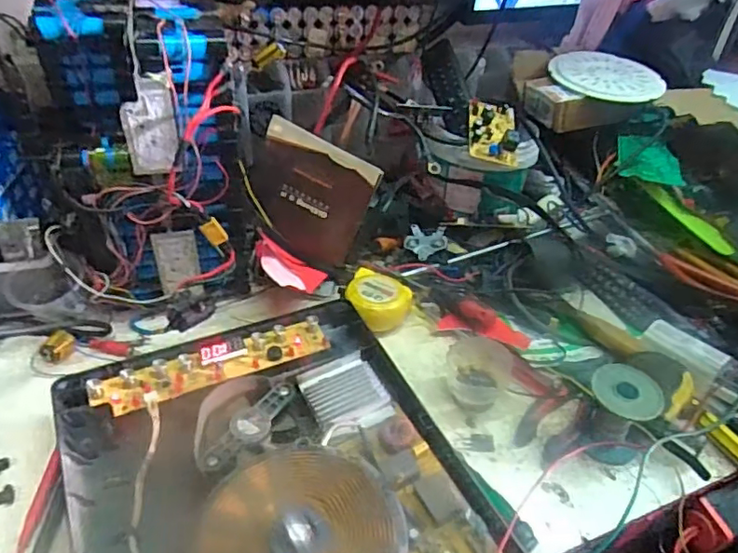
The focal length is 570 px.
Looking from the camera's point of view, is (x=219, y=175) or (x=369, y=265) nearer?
(x=219, y=175)

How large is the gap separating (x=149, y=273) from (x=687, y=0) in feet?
2.430

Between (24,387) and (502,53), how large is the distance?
0.681 metres

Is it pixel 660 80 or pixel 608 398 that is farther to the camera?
pixel 660 80

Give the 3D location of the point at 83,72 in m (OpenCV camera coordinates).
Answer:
(-0.234, -0.168, 0.486)

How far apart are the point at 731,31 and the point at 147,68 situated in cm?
71.4

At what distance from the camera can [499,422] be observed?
530 mm

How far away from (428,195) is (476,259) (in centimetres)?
11.2

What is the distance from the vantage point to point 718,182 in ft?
2.272

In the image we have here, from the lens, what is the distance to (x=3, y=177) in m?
0.535

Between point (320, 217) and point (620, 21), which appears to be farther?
point (620, 21)

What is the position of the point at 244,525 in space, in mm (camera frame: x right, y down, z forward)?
(-85, 172, 402)

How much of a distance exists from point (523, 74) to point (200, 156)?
1.440 ft

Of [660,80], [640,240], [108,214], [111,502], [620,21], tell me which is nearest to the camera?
[111,502]

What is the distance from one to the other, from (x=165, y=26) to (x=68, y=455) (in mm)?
341

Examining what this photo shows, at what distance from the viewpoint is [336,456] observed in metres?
0.439

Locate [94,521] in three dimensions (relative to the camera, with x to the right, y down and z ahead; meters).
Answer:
(-0.200, 0.180, 0.431)

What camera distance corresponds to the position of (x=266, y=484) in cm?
42.1

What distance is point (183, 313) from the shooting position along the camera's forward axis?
518 millimetres

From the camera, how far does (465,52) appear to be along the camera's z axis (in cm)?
72.2

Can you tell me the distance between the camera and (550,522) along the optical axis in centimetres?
45.4

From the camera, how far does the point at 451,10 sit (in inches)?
27.52

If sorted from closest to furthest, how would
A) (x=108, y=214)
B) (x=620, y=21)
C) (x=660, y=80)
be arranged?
1. (x=108, y=214)
2. (x=660, y=80)
3. (x=620, y=21)
